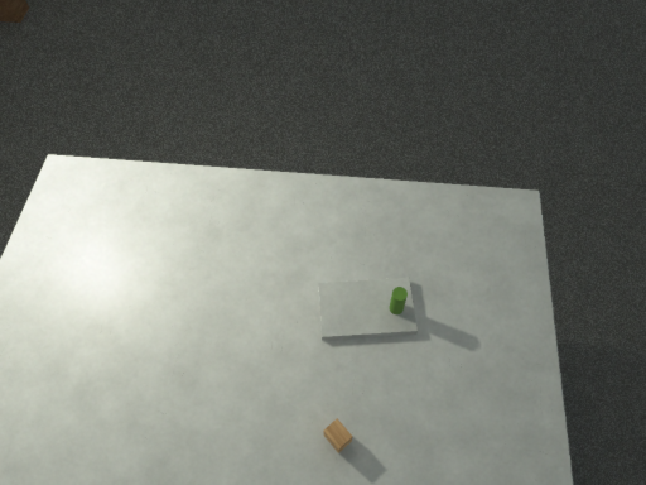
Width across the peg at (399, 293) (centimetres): 2.3 centimetres
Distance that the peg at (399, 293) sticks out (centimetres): 5.5 centimetres
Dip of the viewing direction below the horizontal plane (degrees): 59 degrees
